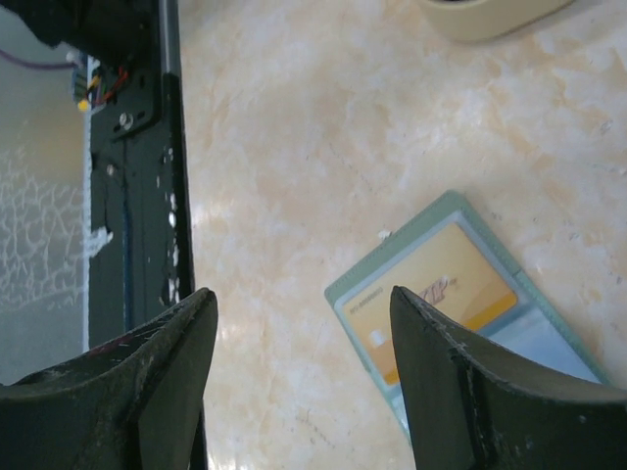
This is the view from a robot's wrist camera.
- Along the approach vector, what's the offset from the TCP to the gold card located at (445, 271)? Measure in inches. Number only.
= 2.1
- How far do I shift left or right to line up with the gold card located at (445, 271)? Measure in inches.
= right 3.0
